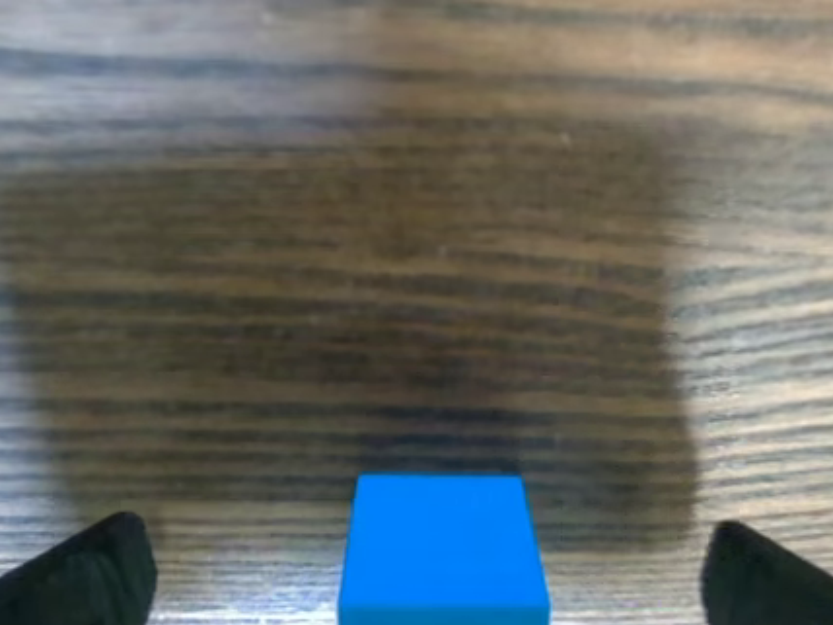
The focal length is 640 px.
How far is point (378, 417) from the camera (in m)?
0.094
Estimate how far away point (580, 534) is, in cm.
10.3
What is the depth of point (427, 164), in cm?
8.0
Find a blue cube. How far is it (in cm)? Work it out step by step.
Position in the image: (442, 606)
Endpoints: (341, 588), (545, 588)
Size in the image = 545 - 341 = 204 px
True size ≈ 2.5 cm
Depth = focal length * true size / size in the image = 640 * 2.5 / 204 = 7.8 cm
